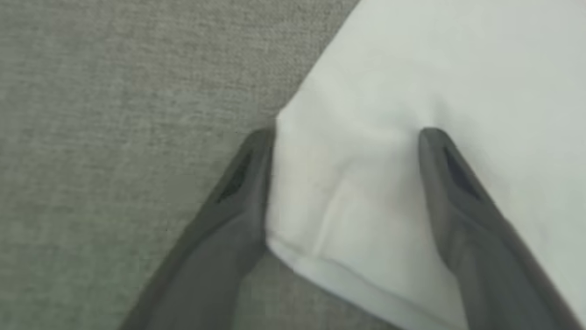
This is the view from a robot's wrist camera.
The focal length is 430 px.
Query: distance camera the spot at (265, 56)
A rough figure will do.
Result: 107 mm.
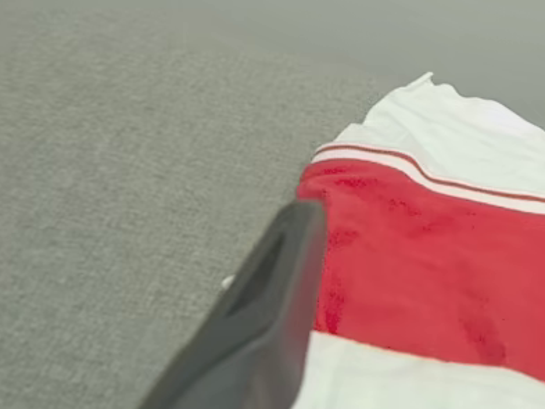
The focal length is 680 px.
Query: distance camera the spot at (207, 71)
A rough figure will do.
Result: 346 mm.
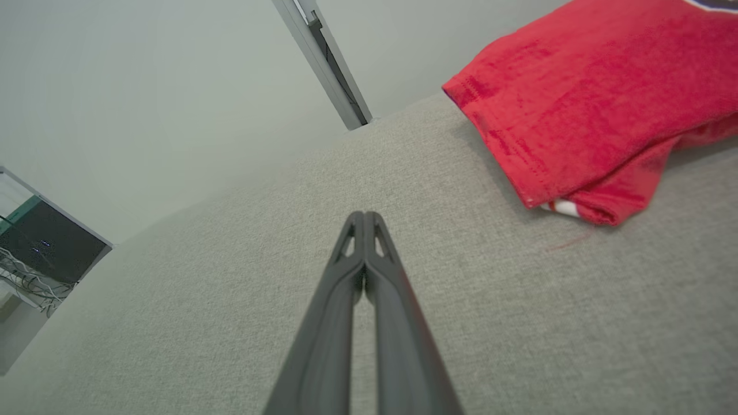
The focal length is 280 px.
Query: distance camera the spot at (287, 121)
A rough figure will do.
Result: 693 mm.
